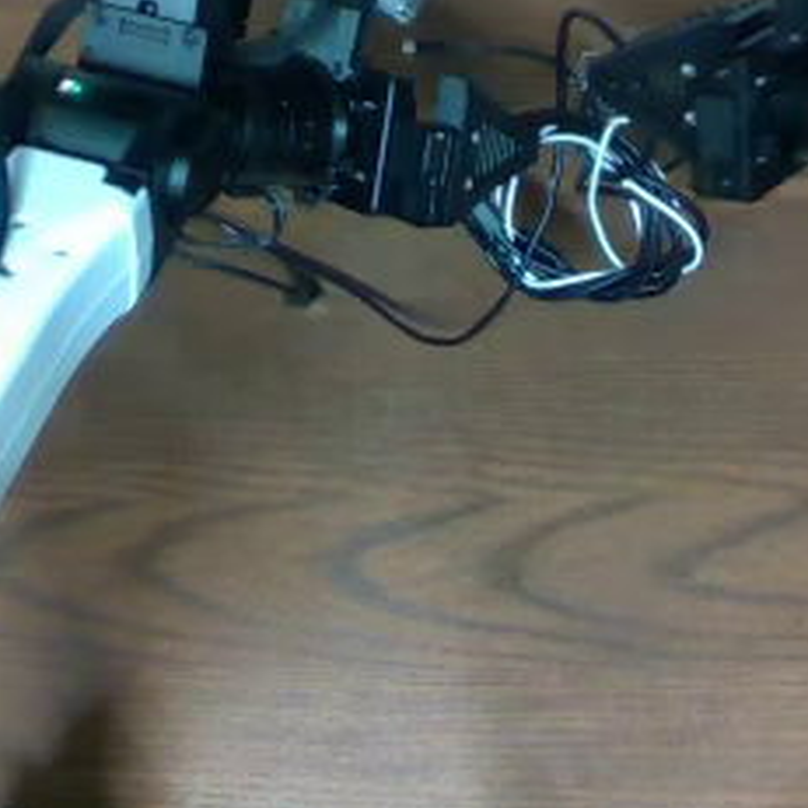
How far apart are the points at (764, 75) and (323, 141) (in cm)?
18.8
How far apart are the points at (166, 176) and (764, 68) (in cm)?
23.8
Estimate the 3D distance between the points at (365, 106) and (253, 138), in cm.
5.6
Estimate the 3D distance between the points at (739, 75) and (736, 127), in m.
0.021
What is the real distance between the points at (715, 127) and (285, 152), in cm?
18.1
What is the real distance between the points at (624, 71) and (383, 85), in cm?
10.8
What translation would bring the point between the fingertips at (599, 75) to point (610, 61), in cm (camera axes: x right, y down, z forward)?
0.3, -0.4, -1.2
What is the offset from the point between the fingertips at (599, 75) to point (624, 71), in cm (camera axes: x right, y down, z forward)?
0.9, 0.1, -1.6
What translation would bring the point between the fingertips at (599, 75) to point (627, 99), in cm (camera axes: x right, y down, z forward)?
1.1, 1.3, -1.2
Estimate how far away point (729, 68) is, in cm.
61.9
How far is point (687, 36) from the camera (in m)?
0.663
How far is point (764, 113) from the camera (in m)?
0.635
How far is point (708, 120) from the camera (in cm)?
66.8
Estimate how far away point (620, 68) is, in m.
0.705
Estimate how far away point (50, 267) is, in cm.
52.4
